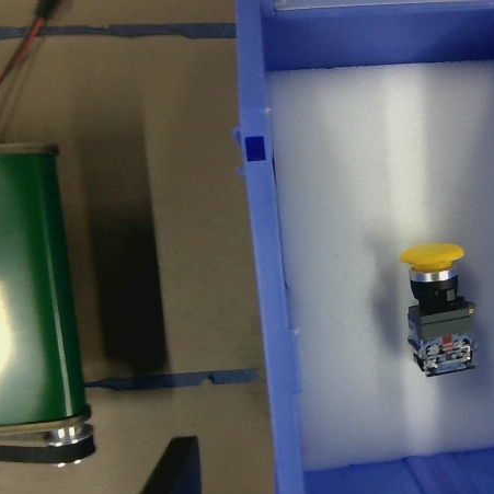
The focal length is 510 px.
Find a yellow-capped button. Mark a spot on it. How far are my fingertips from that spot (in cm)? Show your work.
Where the fingertips would meet: pixel (351, 446), depth ≈ 16.0 cm
Yellow-capped button: pixel (427, 257), depth ≈ 30.6 cm
Forward = object depth − fingertip depth = 30.6 − 16.0 = 14.6 cm
Right of the fingertips ≈ 5.6 cm
Down from the fingertips ≈ -6.1 cm
Total distance = √(forward² + right² + down²) = √(14.6² + 5.6² + (-6.1)²) = 16.8 cm
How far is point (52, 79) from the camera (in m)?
0.338
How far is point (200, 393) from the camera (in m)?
0.369
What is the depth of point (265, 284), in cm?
22.0
